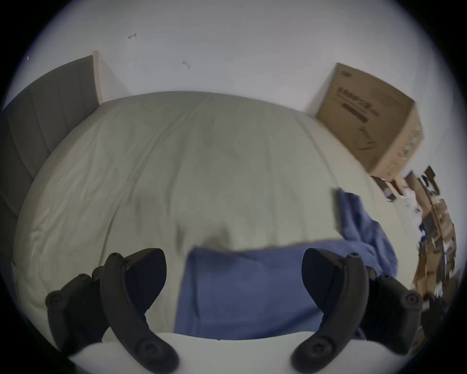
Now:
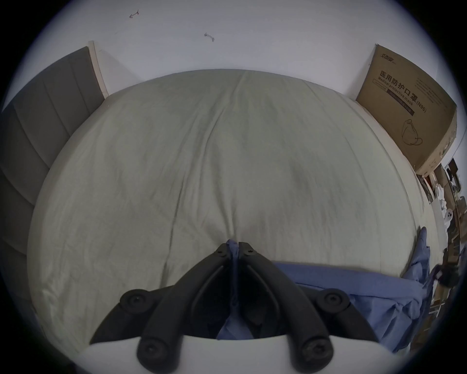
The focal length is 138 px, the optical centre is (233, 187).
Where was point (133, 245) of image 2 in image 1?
[111, 188]
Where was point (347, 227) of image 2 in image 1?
[237, 190]
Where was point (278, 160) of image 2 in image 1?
[198, 153]
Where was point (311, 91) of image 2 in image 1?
[261, 109]
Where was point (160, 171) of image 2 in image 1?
[132, 156]
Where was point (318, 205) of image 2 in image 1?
[214, 175]
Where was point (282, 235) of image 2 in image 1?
[184, 186]
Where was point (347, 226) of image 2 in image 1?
[236, 190]
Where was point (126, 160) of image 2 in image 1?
[115, 150]
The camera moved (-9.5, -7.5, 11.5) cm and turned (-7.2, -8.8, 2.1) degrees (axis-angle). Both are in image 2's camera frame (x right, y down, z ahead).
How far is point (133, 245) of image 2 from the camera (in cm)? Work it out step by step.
Same point in image 1: (111, 188)
Lens distortion: too large to triangulate
Estimated depth ~ 10.8 cm
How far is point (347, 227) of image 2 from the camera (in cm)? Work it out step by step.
Same point in image 1: (237, 190)
Lens distortion: too large to triangulate
Estimated depth ~ 12.6 cm
